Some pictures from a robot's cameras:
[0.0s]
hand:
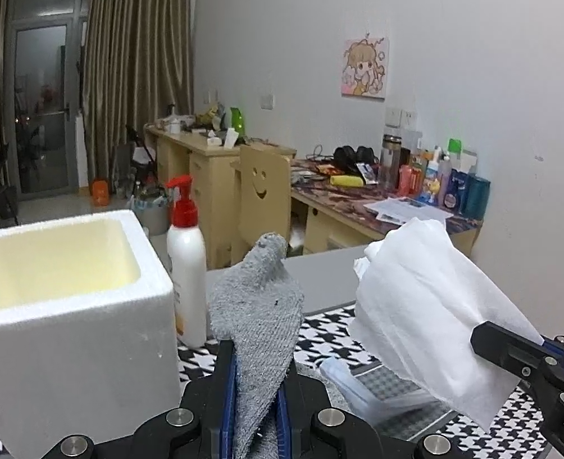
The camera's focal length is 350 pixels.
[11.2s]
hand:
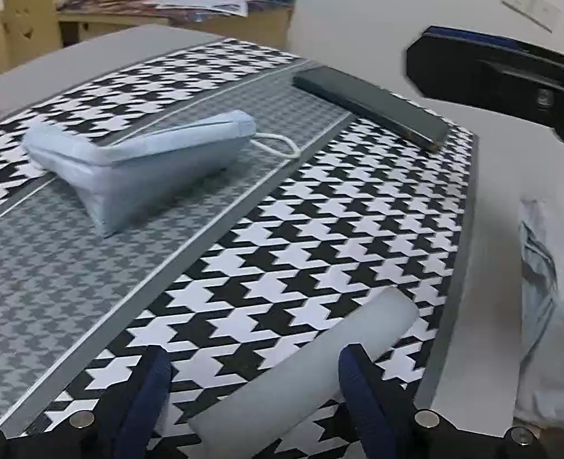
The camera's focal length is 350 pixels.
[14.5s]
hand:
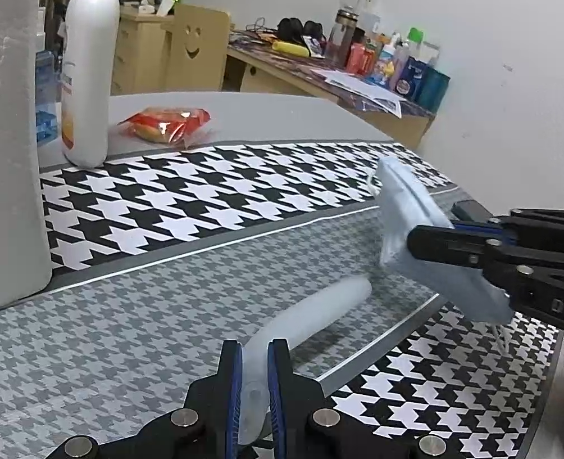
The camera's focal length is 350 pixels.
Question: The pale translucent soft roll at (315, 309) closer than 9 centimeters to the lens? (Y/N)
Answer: N.

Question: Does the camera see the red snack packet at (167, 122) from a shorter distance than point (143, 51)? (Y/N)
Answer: Y.

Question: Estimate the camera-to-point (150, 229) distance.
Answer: 20.9 centimeters.

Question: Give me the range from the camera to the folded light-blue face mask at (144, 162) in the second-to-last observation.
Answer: 13.3 centimeters.

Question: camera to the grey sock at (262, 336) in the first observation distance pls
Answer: 11.0 centimeters.

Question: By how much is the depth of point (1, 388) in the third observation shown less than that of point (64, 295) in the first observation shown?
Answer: 21.2 centimeters.

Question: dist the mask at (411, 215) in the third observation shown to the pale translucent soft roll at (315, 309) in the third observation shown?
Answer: 8.2 centimeters.

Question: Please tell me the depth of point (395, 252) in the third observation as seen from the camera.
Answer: 18.9 centimeters.

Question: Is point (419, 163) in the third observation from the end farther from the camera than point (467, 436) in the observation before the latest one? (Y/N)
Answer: Y.

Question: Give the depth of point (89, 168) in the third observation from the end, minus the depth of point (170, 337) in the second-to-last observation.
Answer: 309.0 centimeters.

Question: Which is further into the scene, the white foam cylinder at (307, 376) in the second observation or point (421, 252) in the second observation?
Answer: Point (421, 252) in the second observation.

